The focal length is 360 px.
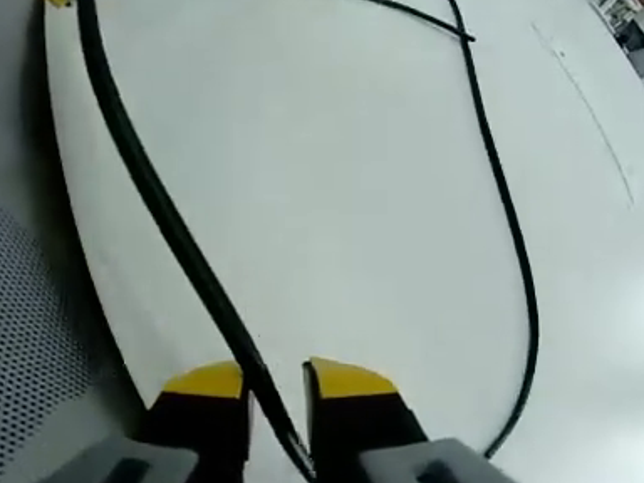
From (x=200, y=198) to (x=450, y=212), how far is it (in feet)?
0.52

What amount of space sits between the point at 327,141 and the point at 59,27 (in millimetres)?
217

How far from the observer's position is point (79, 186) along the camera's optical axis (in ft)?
0.51

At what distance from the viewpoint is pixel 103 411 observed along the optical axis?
5.38 inches

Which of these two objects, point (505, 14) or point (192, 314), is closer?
point (192, 314)

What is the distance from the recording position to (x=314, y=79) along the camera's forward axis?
0.22 metres

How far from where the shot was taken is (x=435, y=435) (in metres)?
0.19

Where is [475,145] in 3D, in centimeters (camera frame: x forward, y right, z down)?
(25.4, 12.3, -7.3)

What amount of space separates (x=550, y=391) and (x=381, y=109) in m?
0.26

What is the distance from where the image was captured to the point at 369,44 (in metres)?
0.25

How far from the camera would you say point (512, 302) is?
9.05 inches

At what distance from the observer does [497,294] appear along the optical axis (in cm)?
22.6

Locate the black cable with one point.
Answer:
[168, 230]

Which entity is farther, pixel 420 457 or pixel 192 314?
pixel 192 314

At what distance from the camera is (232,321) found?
9.7 cm

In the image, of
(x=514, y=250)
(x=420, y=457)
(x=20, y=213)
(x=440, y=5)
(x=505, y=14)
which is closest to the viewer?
(x=420, y=457)

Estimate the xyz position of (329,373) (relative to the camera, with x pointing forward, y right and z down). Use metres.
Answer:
(0.103, 0.003, 0.040)

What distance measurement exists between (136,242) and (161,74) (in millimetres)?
108
